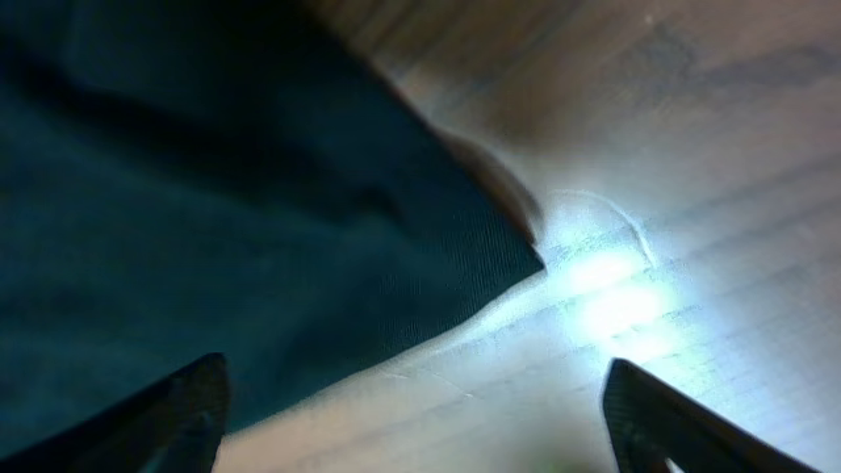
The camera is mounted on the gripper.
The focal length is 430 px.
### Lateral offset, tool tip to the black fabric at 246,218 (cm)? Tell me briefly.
5.4 centimetres to the left, more or less.

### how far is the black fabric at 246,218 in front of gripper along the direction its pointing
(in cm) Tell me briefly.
5.4 centimetres in the pointing direction.

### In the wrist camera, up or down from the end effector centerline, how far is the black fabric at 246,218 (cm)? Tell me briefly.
Around 1.9 centimetres up, I think.

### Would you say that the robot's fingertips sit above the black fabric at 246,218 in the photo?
No.

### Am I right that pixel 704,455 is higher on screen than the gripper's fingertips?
No.

